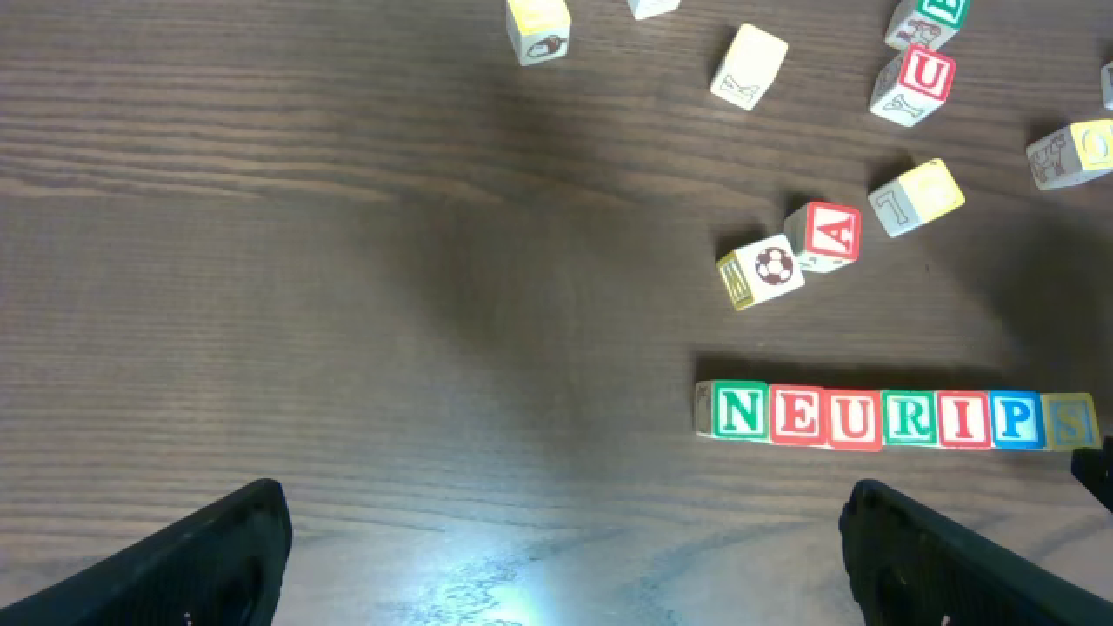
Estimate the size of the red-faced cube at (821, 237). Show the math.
Real span ≈ 3.6 cm
Edge pixels: (788, 237), (859, 237)
Span in the image = 859 − 788 = 71 px
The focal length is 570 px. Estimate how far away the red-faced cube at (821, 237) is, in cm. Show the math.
Distance = focal length × real span / span in the image = 570 × 3.6 / 71 = 28.9 cm
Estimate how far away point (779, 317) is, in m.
0.326
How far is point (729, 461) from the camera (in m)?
0.310
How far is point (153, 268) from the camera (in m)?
0.306
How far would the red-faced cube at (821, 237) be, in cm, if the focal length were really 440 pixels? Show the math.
Distance = focal length × real span / span in the image = 440 × 3.6 / 71 = 22.3 cm
